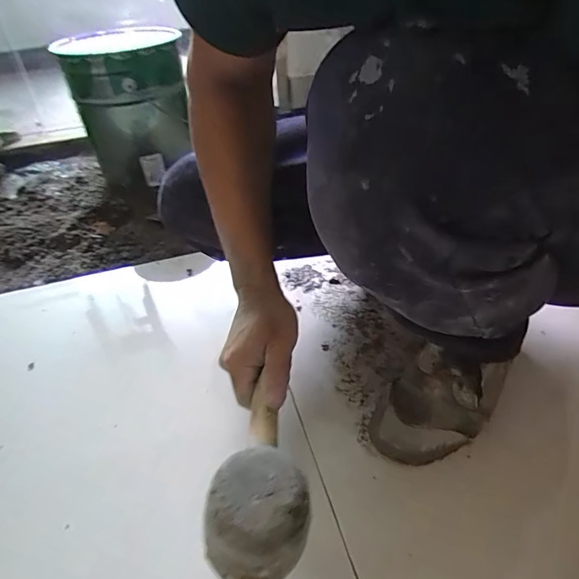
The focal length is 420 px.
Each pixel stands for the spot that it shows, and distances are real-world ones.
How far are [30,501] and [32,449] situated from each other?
0.163 m

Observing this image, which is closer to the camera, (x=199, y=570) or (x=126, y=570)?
(x=126, y=570)

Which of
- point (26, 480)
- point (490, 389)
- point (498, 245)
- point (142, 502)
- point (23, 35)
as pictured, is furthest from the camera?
point (142, 502)

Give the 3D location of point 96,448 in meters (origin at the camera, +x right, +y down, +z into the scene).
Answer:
(-0.735, 0.603, 1.594)

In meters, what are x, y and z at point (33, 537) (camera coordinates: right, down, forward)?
(-0.773, 0.749, 1.268)

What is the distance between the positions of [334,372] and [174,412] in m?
1.649

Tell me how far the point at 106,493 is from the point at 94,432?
0.810ft

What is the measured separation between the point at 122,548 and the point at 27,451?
55.7 cm

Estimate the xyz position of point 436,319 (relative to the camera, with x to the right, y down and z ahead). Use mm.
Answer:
(94, 19, 268)

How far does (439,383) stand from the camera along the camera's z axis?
47.6 centimetres

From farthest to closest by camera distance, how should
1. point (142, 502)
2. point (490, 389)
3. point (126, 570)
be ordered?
point (142, 502) → point (126, 570) → point (490, 389)

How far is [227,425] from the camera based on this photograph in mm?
2245

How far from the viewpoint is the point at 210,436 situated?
2.144m

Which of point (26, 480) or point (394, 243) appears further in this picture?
point (26, 480)

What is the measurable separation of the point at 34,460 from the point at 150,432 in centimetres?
55.5

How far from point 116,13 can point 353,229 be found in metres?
1.554

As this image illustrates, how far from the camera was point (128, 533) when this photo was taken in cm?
161.6

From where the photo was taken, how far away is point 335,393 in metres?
0.538

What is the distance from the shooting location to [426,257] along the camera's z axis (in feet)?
0.664

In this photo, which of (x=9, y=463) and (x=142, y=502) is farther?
(x=142, y=502)

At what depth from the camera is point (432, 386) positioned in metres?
0.476

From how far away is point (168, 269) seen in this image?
2.632 ft

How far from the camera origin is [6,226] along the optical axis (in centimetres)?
91.2
